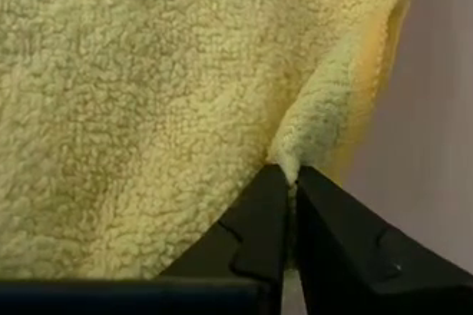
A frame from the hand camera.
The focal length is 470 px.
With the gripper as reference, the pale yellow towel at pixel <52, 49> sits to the left.
